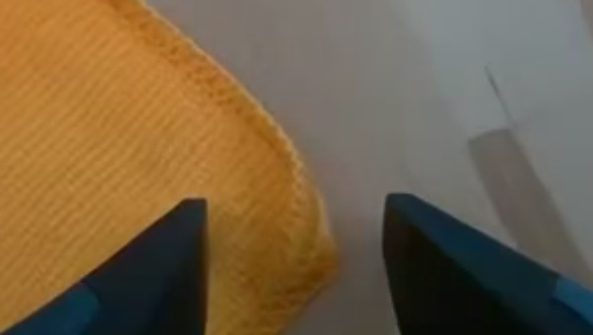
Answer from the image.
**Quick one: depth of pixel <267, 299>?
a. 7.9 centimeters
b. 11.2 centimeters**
b

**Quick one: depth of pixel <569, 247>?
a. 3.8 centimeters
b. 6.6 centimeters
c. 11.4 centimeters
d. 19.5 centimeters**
c

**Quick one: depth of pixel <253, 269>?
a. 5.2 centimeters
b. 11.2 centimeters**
b

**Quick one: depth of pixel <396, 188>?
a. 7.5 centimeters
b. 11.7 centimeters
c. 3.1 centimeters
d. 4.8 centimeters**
b

